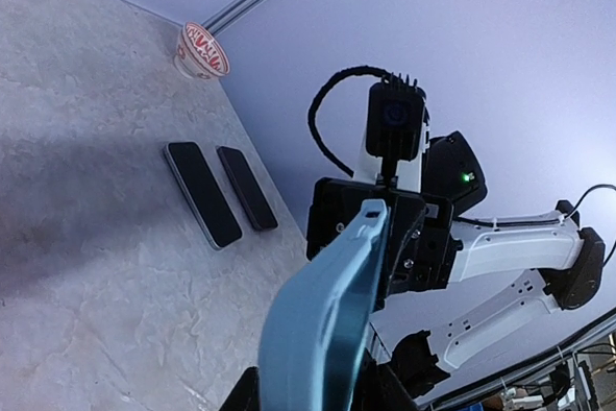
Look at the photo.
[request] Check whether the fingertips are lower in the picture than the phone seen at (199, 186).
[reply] yes
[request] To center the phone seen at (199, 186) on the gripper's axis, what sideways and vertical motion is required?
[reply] left 14.2cm; down 9.7cm
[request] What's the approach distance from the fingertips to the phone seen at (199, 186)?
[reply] about 34.7cm
